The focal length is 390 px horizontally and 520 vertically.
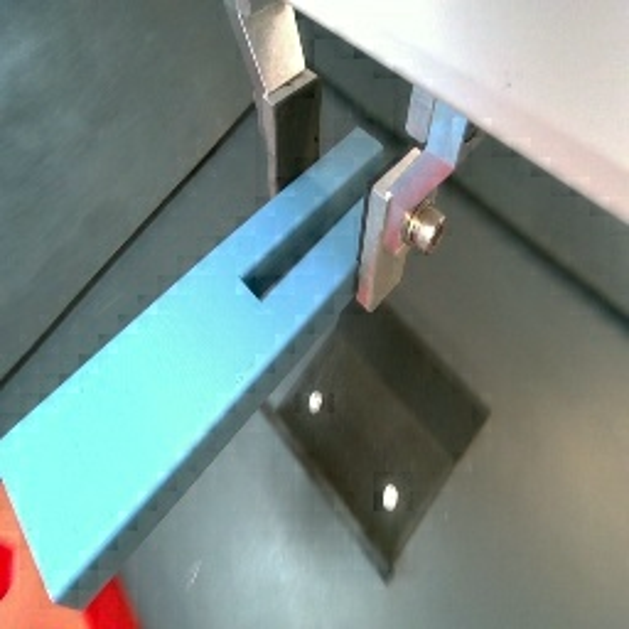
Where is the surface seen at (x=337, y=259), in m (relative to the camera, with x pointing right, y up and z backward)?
(0.011, 0.015, -0.138)

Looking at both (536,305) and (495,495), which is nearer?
(495,495)

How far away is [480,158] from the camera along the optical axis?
0.327 m

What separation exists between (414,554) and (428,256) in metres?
0.180

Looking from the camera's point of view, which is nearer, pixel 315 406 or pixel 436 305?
pixel 315 406

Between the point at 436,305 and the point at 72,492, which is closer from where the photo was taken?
the point at 72,492

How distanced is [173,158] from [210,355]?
1.053 feet

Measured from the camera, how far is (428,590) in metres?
0.258

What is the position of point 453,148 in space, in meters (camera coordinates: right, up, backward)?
(0.041, 0.035, -0.107)

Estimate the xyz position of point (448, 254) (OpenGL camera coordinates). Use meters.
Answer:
(0.122, 0.041, -0.332)

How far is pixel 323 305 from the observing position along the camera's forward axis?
131 millimetres

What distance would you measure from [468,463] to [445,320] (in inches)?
3.37

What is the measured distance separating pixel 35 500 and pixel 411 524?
233 millimetres

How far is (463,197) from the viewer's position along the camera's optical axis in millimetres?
346

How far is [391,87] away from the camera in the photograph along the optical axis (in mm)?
364

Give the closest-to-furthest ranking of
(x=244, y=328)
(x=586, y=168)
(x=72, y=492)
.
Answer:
(x=586, y=168) < (x=72, y=492) < (x=244, y=328)

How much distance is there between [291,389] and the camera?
311 millimetres

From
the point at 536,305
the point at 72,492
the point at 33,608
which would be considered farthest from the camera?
the point at 536,305

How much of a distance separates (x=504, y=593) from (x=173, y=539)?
239 mm

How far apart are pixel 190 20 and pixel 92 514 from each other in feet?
1.265

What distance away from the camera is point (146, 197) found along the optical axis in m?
0.388

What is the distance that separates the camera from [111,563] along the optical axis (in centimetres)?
9.9

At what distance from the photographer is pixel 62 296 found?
37.2 cm
